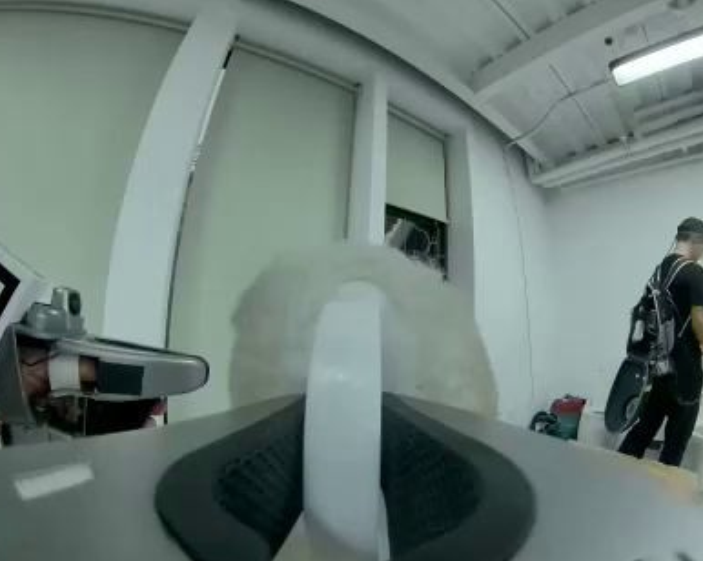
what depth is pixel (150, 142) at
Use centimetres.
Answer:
86.8
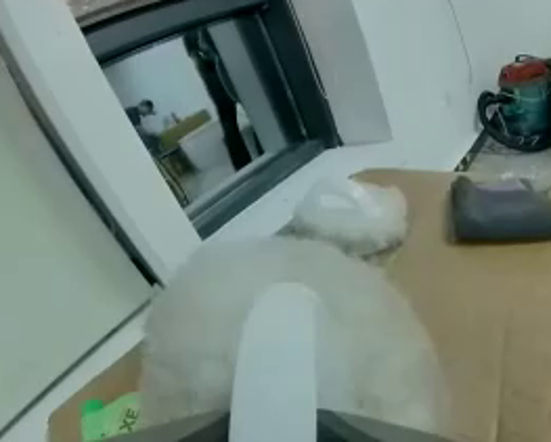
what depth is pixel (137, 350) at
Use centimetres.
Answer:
43.9
